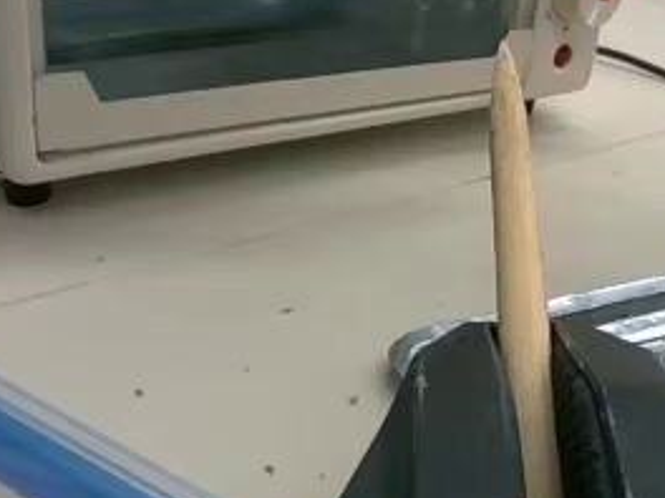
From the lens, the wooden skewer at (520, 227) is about 11 cm away.
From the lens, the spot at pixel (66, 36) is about 39 cm away.
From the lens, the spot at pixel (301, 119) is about 47 cm away.
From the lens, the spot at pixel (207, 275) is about 40 cm away.
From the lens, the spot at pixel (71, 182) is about 46 cm away.
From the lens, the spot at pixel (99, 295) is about 38 cm away.
